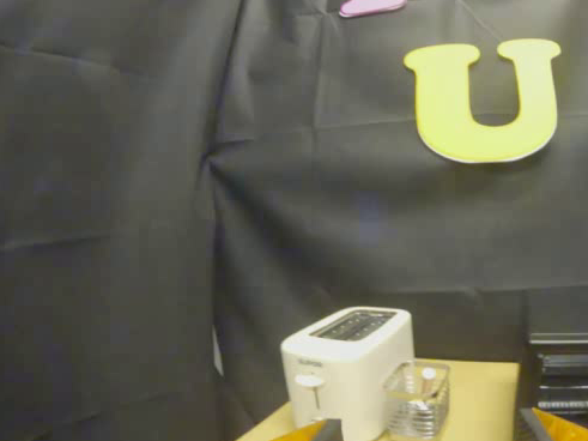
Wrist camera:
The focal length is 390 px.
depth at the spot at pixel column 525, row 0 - 69.9 centimetres
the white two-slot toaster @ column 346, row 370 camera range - 45.1 centimetres
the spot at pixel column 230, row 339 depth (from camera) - 98.8 centimetres
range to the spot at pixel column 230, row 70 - 101.4 centimetres
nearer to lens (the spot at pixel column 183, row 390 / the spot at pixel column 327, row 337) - The spot at pixel column 327, row 337
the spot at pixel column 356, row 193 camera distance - 85.3 centimetres
